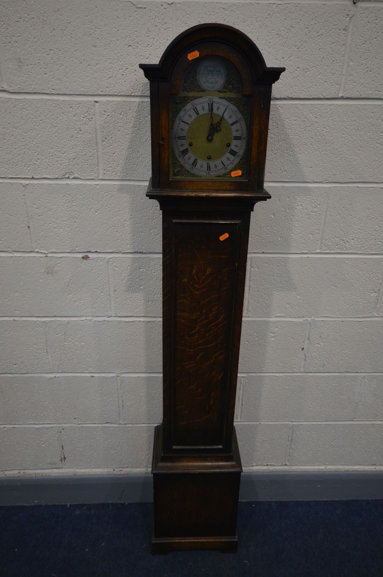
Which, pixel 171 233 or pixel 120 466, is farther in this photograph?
pixel 120 466

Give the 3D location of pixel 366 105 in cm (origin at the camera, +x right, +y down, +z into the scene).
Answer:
(52, -55, 122)

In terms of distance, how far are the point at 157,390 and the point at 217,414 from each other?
32cm

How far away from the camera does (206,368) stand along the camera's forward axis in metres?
1.24

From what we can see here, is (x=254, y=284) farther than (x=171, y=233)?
Yes

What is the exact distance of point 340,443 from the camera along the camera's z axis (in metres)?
1.66

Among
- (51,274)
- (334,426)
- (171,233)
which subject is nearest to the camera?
(171,233)

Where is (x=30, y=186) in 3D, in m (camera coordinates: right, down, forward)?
(-0.50, -0.32, 1.27)

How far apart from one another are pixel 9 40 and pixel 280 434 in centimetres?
162

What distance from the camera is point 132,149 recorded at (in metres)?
1.23

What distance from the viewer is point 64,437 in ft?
5.27

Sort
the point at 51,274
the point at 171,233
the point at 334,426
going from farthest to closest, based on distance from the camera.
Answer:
the point at 334,426
the point at 51,274
the point at 171,233

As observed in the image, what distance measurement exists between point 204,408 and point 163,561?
2.08ft

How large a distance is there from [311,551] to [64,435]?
1023 mm

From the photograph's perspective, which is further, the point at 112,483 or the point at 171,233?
the point at 112,483

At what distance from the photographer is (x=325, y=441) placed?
5.43 feet

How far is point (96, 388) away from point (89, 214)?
26.1 inches

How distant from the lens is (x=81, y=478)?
5.44ft

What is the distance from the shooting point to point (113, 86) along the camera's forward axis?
1.17 metres

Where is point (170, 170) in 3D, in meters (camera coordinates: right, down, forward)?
(-0.05, -0.29, 1.00)

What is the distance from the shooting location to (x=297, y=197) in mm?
1306

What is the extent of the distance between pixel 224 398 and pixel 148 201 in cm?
67

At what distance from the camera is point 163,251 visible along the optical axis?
3.59ft
